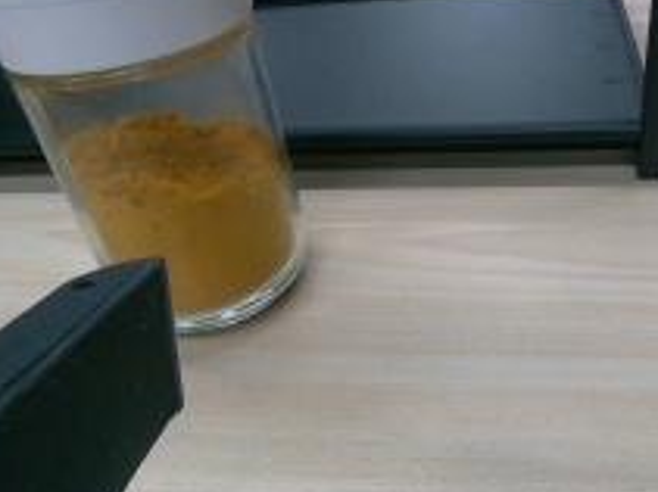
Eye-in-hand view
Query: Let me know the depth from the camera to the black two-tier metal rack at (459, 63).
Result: 291 mm
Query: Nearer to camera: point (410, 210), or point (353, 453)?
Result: Point (353, 453)
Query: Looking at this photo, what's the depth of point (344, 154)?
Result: 261 mm
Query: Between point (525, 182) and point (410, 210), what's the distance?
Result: 42 mm
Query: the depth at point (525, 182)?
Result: 230 mm
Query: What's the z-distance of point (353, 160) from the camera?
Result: 262 mm
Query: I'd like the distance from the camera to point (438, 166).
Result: 249 mm
